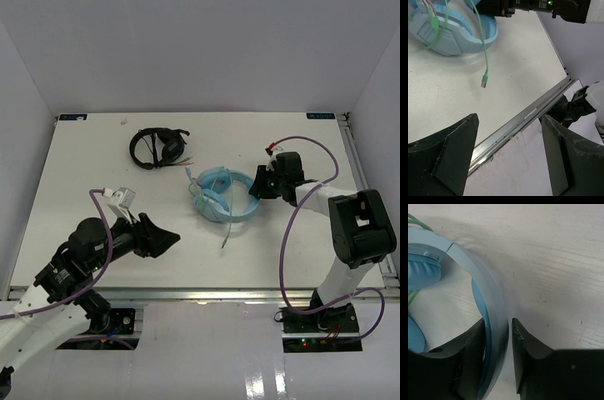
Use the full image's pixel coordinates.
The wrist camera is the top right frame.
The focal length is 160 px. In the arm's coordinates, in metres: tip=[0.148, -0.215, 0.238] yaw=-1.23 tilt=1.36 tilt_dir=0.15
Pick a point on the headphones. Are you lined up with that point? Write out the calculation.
Headphones: pixel (449, 35)
Where the gripper would land if lowered straight down: (432, 142)
Offset right in the picture ≈ -0.032 m (measured in the arm's xy plane; from this camera angle, the point appears right of the landing spot)
Offset up in the picture ≈ 0.193 m
Picture right, in the arm's axes = (cos(yaw), sin(yaw)) = (cos(-1.23), sin(-1.23)) = (0.334, -0.942)
Picture up, in the arm's axes = (-sin(yaw), cos(yaw)) = (0.942, 0.334)
Move = offset right · picture right + offset up · picture up = -0.032 · (0.334, -0.942) + 0.193 · (0.942, 0.334) = (0.171, 0.095) m
New position = tip + move = (0.148, -0.215) + (0.171, 0.095) = (0.319, -0.120) m
Length of the move = √(0.171² + 0.095²) = 0.196 m
Lined up (within 0.02 m)? 0.196 ≥ 0.02, so no
